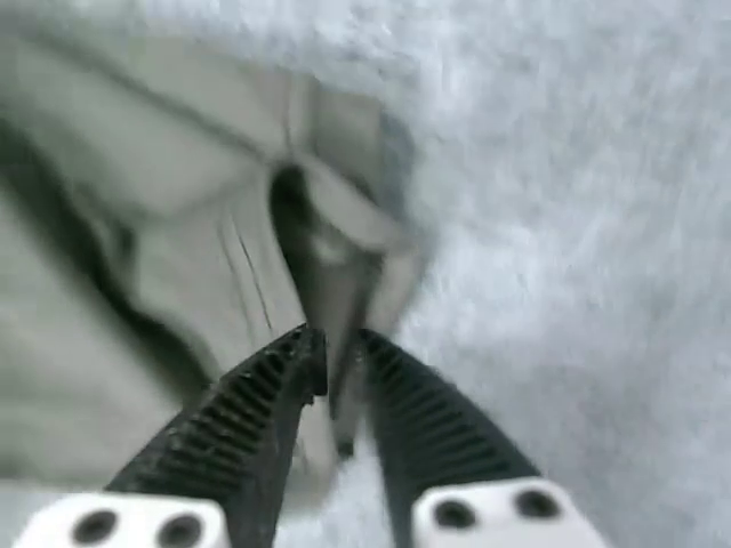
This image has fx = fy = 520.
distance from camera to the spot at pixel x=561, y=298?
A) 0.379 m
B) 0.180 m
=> B
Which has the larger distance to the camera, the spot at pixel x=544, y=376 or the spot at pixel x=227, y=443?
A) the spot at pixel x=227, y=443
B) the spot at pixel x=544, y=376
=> B
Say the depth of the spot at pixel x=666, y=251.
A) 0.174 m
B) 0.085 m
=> A
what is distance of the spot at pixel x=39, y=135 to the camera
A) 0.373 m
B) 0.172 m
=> B
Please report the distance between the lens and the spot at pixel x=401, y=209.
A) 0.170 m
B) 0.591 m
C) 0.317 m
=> A
